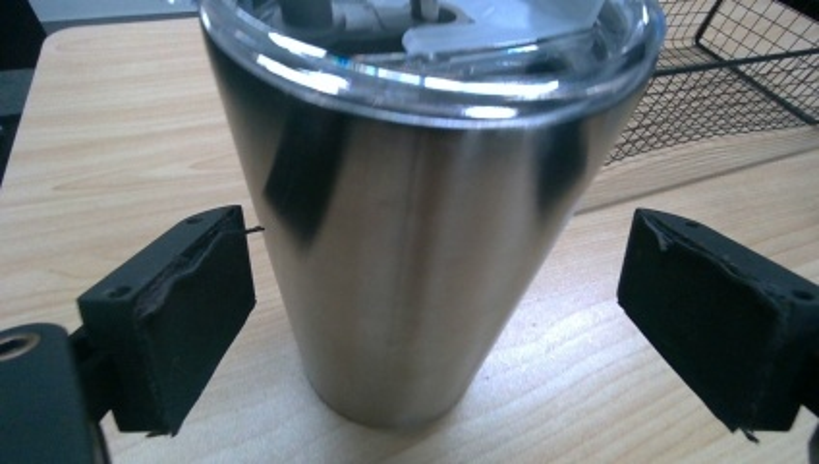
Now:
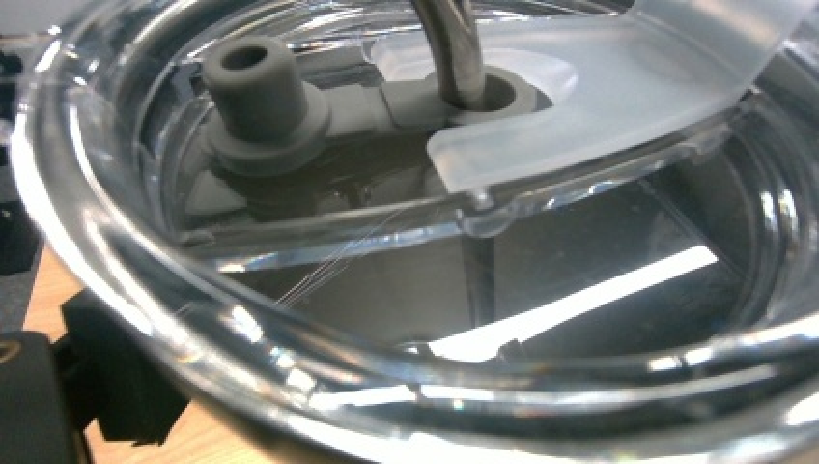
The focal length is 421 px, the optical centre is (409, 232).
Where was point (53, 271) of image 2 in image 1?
[47, 95]
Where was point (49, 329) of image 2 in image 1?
[45, 147]
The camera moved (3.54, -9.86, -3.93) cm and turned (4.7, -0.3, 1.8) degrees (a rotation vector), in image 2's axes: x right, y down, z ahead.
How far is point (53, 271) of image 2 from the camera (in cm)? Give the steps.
Match in image 1: (47, 95)
Lens distortion: small
With the camera's turn undone = (47, 95) rotated by (-4.7, 0.3, -1.8) degrees = (55, 144)
Disparity in y = 144 - 271 = -127 px
Pixels from centre = 144 - 232 = -88 px
Depth = (focal length * move down - pixels from centre * move ahead) / disparity = (421 * (-9.86) - (-88) * (-3.93)) / (-127) = (-4151.06 - 345.84) / (-127) = -4496.9 / (-127) = 35.4 cm
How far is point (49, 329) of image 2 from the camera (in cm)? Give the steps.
Match in image 1: (45, 147)
Lens distortion: small
With the camera's turn undone = (45, 147) rotated by (-4.7, 0.3, -1.8) degrees = (51, 194)
Disparity in y = 194 - 329 = -135 px
Pixels from centre = 194 - 232 = -38 px
Depth = (focal length * move down - pixels from centre * move ahead) / disparity = (421 * (-9.86) - (-38) * (-3.93)) / (-135) = (-4151.06 - 149.34) / (-135) = -4300.4 / (-135) = 31.9 cm
